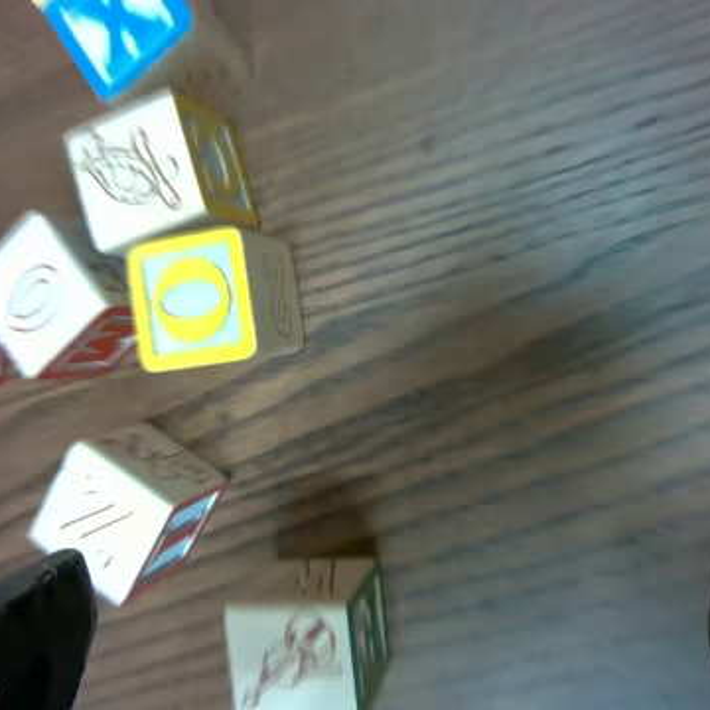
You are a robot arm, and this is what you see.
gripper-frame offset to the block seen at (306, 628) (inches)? 0.8in to the left, then 1.7in down, then 1.3in forward
